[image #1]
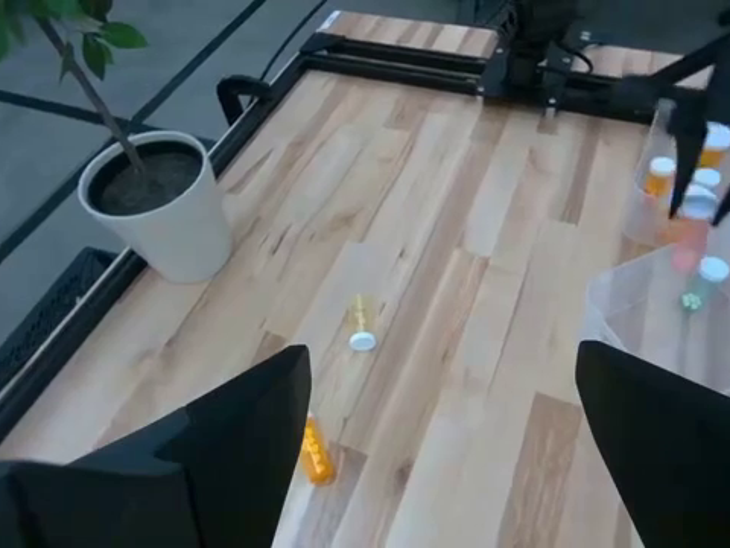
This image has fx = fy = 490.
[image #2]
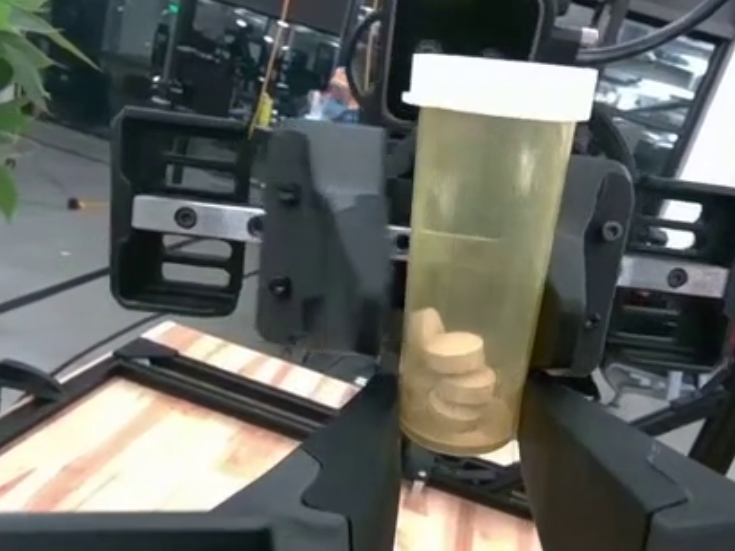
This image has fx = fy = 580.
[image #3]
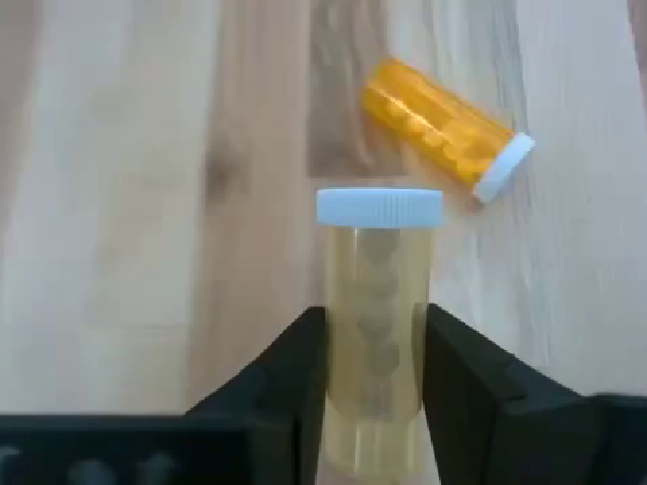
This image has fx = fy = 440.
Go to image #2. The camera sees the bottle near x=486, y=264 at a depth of 8.7 cm.
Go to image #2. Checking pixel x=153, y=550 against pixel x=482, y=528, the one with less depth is pixel x=153, y=550.
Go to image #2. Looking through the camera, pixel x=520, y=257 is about 8.8 cm away.
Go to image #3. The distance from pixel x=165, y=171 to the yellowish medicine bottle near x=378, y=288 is 13.4 cm.
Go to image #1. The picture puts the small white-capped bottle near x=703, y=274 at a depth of 47.7 cm.
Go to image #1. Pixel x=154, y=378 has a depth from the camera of 54.5 cm.
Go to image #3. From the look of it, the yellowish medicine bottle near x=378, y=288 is 9.2 cm from the camera.
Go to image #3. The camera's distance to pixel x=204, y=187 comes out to 18.7 cm.
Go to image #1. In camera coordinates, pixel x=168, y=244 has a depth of 54.0 cm.
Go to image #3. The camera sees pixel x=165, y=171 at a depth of 19.1 cm.
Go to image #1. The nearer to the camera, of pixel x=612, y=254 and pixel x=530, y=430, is pixel x=530, y=430.
